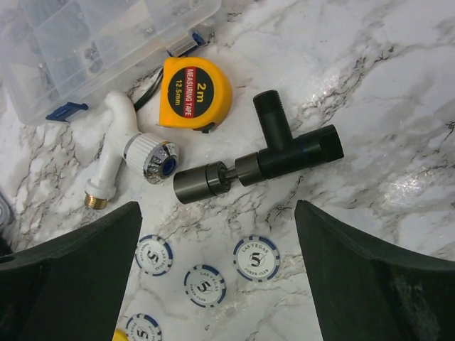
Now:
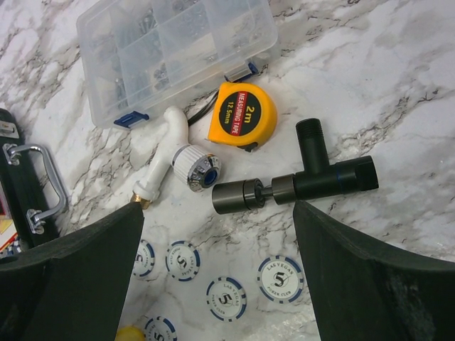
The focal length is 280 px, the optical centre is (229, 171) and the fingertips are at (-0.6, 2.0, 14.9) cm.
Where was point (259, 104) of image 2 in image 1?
[211, 79]
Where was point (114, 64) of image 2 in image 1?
[32, 45]
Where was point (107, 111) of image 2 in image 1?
[36, 105]
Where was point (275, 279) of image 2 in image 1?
[251, 260]
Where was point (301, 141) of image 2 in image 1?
[260, 116]
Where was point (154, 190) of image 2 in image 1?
[109, 187]
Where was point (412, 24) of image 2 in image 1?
out of view
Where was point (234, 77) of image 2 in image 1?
[179, 51]
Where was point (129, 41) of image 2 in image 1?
[46, 15]
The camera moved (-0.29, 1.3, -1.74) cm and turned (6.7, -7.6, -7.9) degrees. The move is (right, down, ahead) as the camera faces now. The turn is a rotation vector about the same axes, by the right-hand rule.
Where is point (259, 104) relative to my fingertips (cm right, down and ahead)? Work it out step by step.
Same point in image 1: (211, 79)
Lens distortion: small
With the camera's turn undone = (211, 79) rotated by (-6.7, 7.6, 7.9) degrees = (258, 115)
Disparity in y = 115 - 104 = 11 px
Pixels from centre = 115 - 171 = -56 px
Depth = (focal length * move down - pixels from centre * move ahead) / disparity = (280 * 1.3 - (-56) * (-1.74)) / 11 = (364 - 97.44) / 11 = 266.56 / 11 = 24.2 cm
Right of the camera = (x - centre x) * depth / focal length = (259 - 229) * 24.2 / 280 = 2.6 cm
Down from the camera = (y - centre y) * depth / focal length = (104 - 171) * 24.2 / 280 = -5.8 cm
From the fingertips = (right, down, depth) - fingertips = (2.6, -5.8, 24.2) - (-0.6, 2.0, 14.9) = (3.2, -7.8, 9.3) cm
Would closing now pinch that exact spot? no
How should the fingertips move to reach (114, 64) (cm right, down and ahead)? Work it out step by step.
Same point in image 1: (32, 45)
Lens distortion: small
With the camera's turn undone = (32, 45) rotated by (-6.7, 7.6, 7.9) degrees = (105, 70)
Disparity in x = 105 - 114 = -9 px, too small to triangulate
Depth by eye: about 28.8 cm
Right of the camera: about -12.0 cm
Down from the camera: about -11.2 cm
From the fingertips = (right, down, depth) - fingertips = (-12.0, -11.2, 28.8) - (-0.6, 2.0, 14.9) = (-11.4, -13.2, 13.9) cm
Would closing now pinch that exact spot? no
